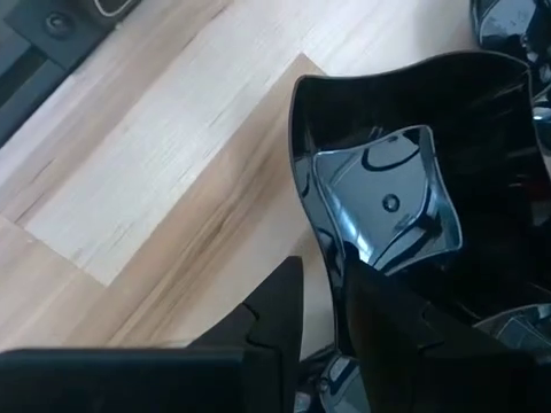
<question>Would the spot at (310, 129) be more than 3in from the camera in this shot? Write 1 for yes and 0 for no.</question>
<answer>1</answer>
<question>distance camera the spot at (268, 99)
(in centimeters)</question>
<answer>Roughly 13.9cm.</answer>
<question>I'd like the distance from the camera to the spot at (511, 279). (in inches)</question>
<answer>The camera is 4.9in from the spot at (511, 279).</answer>
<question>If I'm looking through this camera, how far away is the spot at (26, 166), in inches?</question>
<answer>About 4.9in.</answer>
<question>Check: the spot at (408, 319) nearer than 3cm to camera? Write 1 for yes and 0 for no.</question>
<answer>0</answer>
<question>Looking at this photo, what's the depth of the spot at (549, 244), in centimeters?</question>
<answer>About 11.9cm.</answer>
